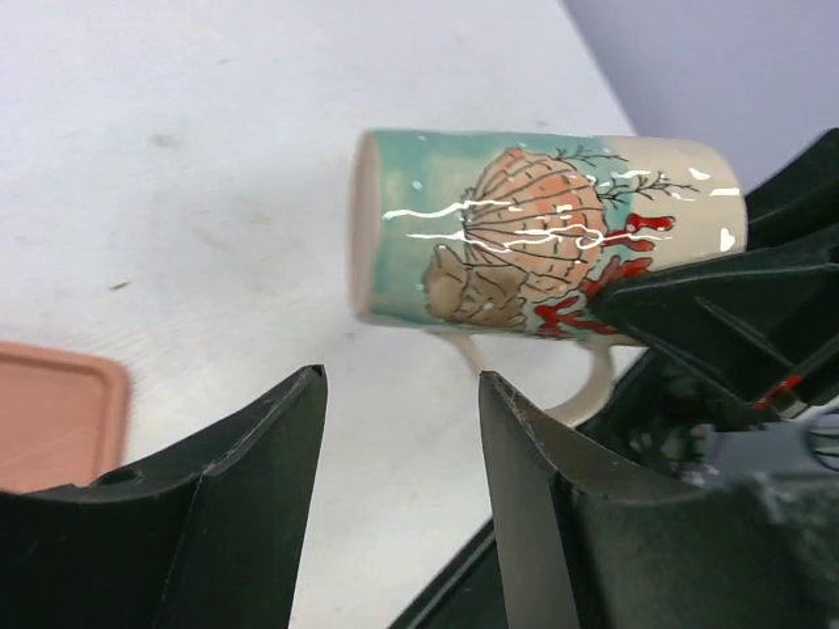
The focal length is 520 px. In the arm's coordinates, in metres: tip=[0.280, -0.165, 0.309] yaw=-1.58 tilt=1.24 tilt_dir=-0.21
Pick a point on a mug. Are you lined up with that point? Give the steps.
Mug: pixel (485, 232)
Going straight down, the gripper lands at: (218, 439)
Offset right in the picture ≈ 0.029 m
Offset up in the picture ≈ 0.052 m
Picture right, in the arm's axes = (cos(yaw), sin(yaw)) = (cos(-1.58), sin(-1.58)) = (-0.009, -1.000)
Picture up, in the arm's axes = (-sin(yaw), cos(yaw)) = (1.000, -0.009)
Move = offset right · picture right + offset up · picture up = 0.029 · (-0.009, -1.000) + 0.052 · (1.000, -0.009) = (0.052, -0.029) m
Goal = tip + move = (0.280, -0.165) + (0.052, -0.029) = (0.332, -0.194) m
Distance to move = √(0.052² + (-0.029)²) = 0.060 m
Lined up (within 0.02 m)? 0.060 ≥ 0.02, so no
